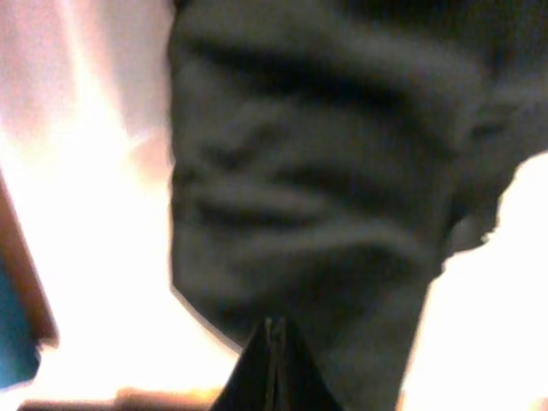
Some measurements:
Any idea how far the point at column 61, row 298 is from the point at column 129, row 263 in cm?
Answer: 8.3 centimetres
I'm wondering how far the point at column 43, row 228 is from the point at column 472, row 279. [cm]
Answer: 34.6 centimetres
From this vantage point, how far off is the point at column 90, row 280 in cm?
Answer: 32.0 centimetres
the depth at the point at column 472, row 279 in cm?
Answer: 29.4 centimetres
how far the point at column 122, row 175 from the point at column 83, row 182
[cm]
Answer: 3.1 centimetres
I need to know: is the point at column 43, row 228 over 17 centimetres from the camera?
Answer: yes
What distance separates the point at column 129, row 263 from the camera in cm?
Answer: 30.8 centimetres
